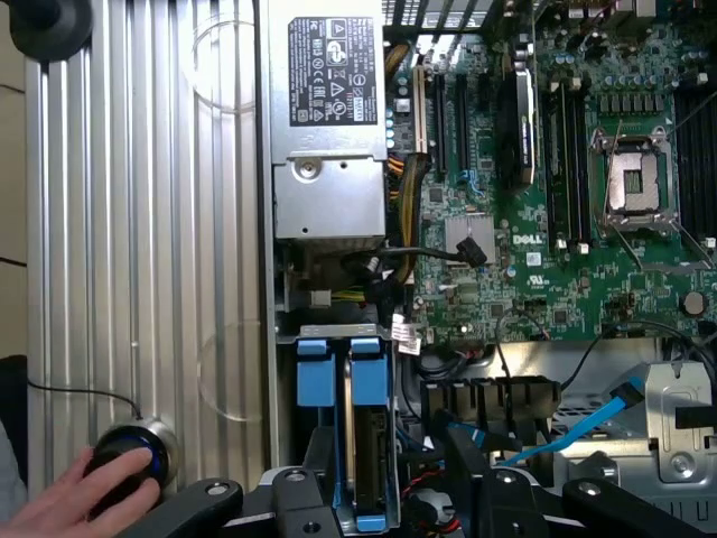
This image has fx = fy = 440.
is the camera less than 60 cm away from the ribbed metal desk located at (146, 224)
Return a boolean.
true
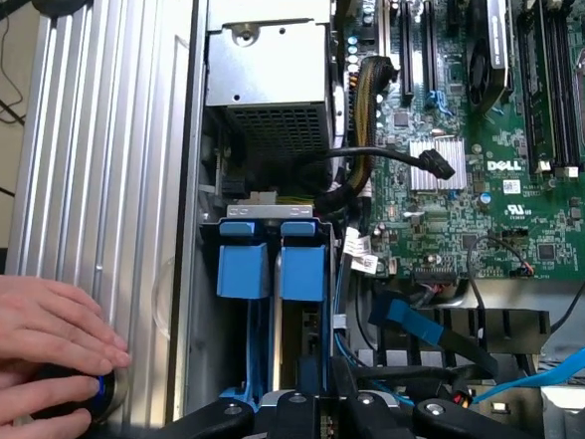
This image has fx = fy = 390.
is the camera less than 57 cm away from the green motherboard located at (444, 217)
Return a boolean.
true
